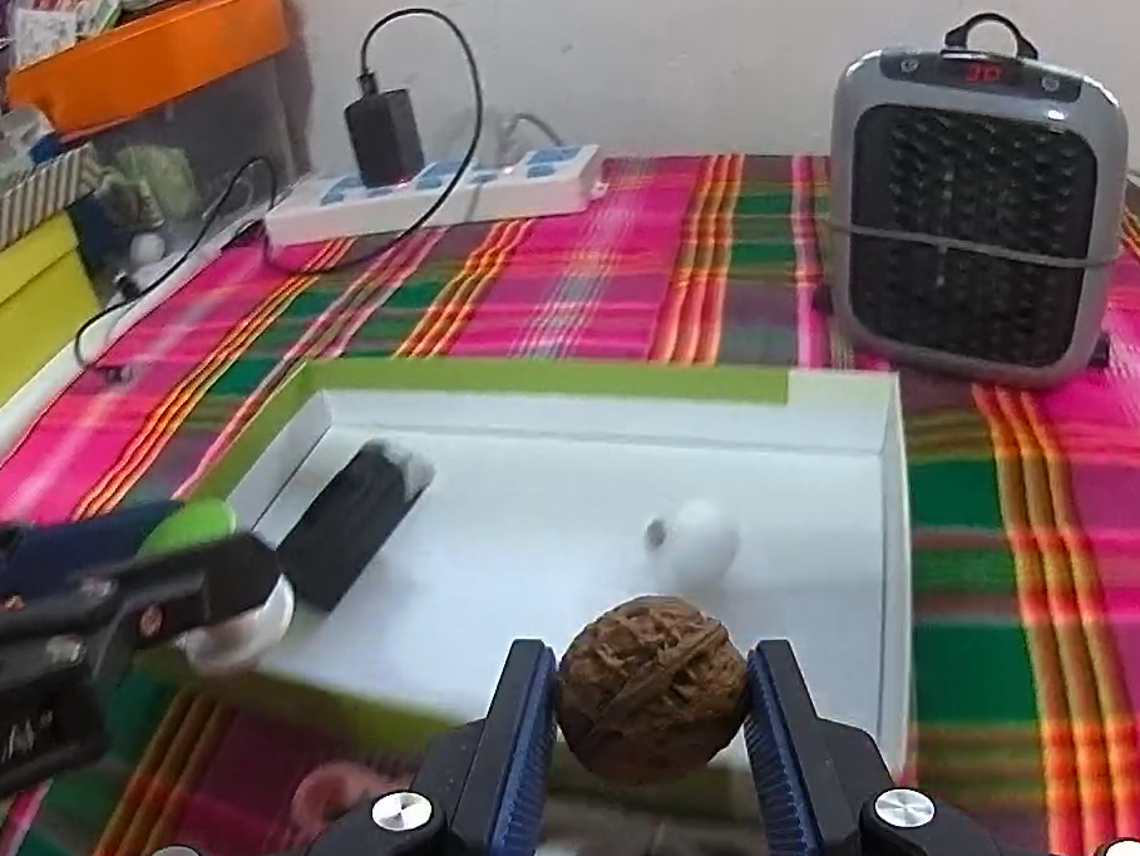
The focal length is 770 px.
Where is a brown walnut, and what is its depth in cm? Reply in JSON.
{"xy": [651, 689], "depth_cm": 10.7}
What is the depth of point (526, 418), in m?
0.297
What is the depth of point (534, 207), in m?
0.483
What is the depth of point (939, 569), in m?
0.232
